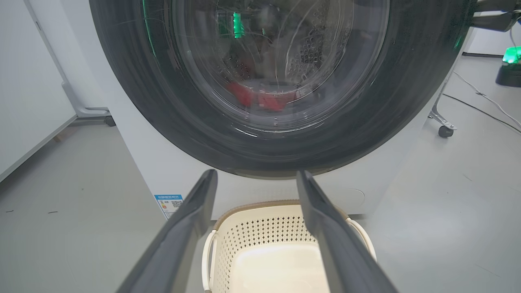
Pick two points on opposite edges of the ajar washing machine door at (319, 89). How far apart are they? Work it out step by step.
Real size: about 43.7 cm
Edges: (123, 89), (436, 89)
Apparent size = 436 - 123 = 313 px
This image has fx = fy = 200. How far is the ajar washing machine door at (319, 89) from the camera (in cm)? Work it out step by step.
Depth = focal length * real size / apparent size = 200 * 43.7 / 313 = 27.9 cm
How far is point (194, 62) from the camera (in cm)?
30.5
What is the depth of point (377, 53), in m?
0.292
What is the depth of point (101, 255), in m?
0.465
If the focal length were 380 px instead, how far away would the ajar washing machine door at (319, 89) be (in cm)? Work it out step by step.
Depth = focal length * real size / apparent size = 380 * 43.7 / 313 = 53.1 cm
